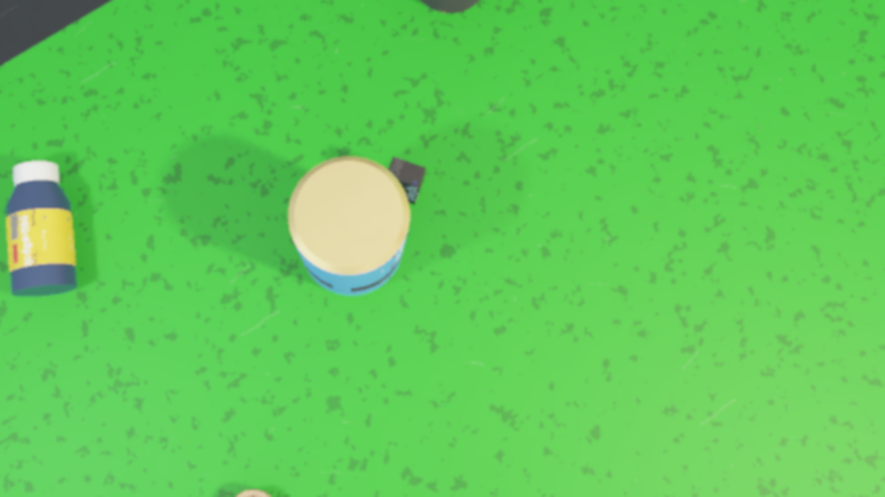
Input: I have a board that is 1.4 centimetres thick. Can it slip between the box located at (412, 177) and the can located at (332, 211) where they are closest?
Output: no
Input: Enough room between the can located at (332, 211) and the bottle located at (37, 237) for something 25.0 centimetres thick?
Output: no
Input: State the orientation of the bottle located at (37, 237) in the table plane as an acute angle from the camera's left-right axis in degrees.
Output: 80°
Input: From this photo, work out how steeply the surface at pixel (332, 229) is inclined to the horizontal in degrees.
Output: 0°
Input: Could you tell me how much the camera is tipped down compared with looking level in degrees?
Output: 79°
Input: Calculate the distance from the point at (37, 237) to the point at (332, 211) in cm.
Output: 21.5 centimetres
